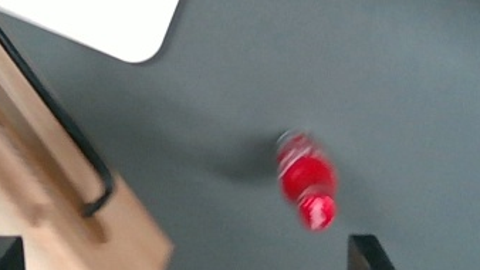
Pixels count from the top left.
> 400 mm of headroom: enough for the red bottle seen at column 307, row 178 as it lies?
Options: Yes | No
Yes
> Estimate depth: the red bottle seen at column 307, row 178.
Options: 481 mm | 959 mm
481 mm
